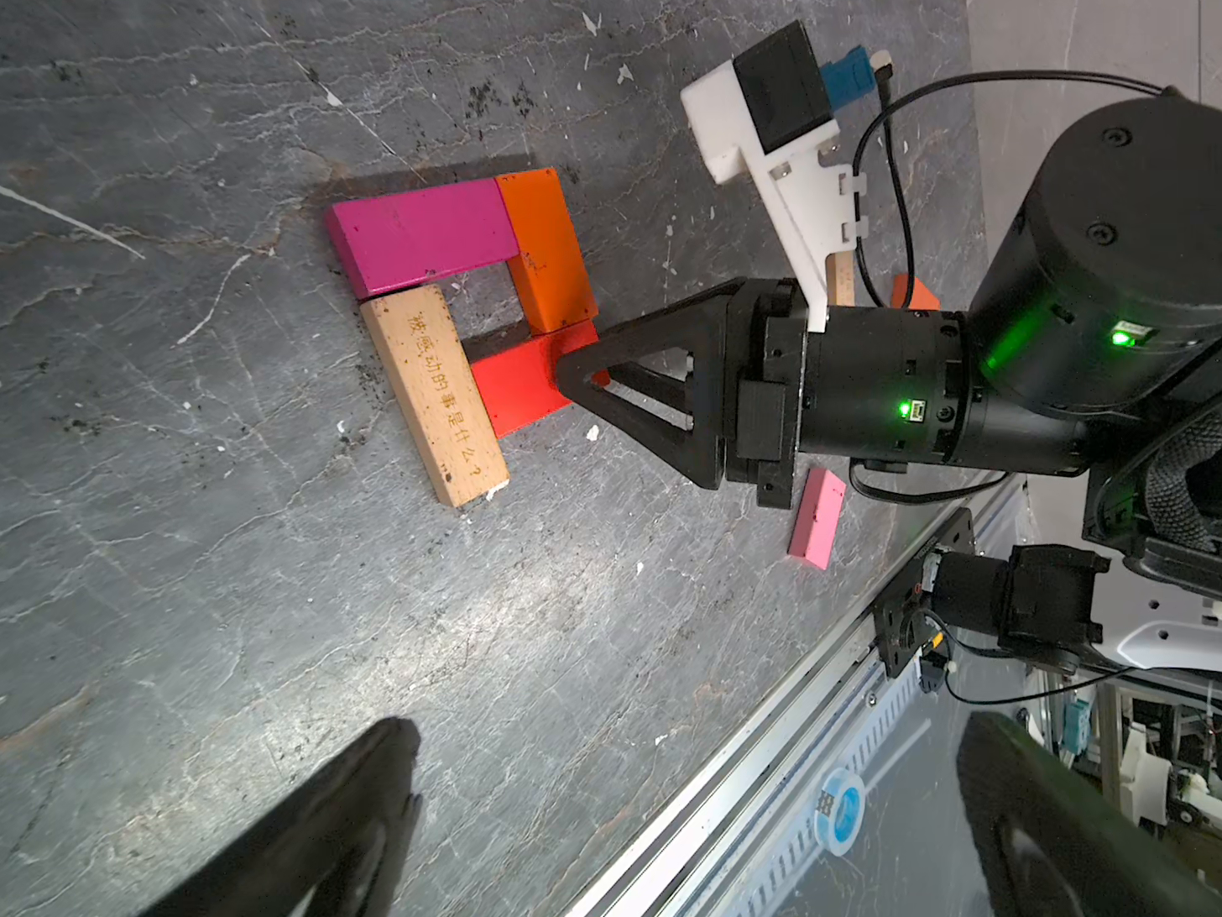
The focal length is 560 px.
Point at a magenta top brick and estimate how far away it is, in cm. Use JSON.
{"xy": [433, 233], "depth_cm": 20.4}
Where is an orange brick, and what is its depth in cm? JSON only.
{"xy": [550, 275], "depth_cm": 23.7}
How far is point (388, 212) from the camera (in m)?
0.19
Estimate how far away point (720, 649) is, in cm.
33.9
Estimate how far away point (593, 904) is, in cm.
27.8
